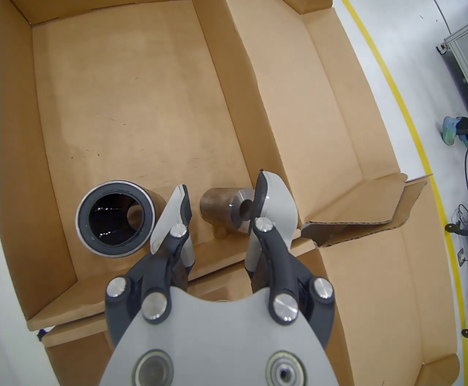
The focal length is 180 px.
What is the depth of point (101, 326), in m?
0.109
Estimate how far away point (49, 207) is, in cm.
15.4
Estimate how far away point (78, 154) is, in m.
0.174
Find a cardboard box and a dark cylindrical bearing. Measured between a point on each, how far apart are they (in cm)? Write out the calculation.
Cardboard box: at (200, 94), depth ≈ 20.5 cm
Dark cylindrical bearing: at (117, 215), depth ≈ 15.0 cm
Gap across the image ≈ 14.8 cm
Depth gap = 20.5 − 15.0 = 5.5 cm
Distance = √(gap across the image² + depth gap²) = √(14.8² + 5.5²) = 15.8 cm
